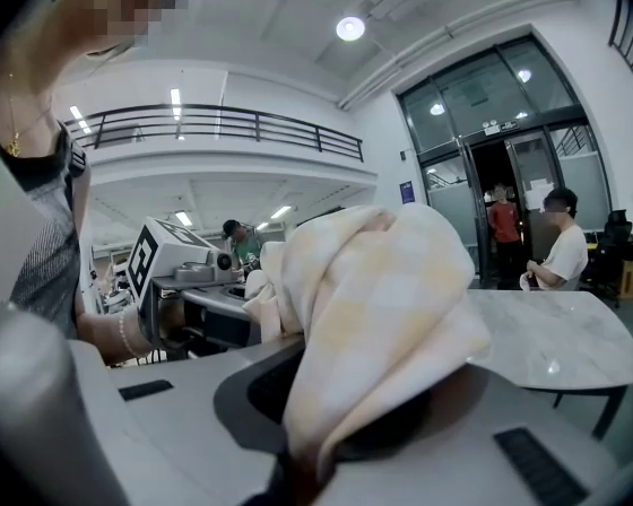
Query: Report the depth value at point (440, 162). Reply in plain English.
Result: Point (440, 162) sits 2.71 meters from the camera.
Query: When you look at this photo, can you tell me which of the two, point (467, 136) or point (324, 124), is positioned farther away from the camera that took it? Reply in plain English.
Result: Of the two, point (467, 136) and point (324, 124), the farther is point (324, 124).
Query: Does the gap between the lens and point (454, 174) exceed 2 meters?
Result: Yes.
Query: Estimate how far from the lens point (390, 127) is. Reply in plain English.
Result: The distance from the camera to point (390, 127) is 3.08 meters.
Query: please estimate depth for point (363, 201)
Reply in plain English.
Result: From the lens, point (363, 201) is about 4.14 meters away.
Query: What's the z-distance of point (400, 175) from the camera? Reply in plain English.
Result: From where the picture was taken, point (400, 175) is about 3.18 meters away.
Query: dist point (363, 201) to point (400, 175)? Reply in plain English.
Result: The distance from point (363, 201) to point (400, 175) is 1.18 meters.
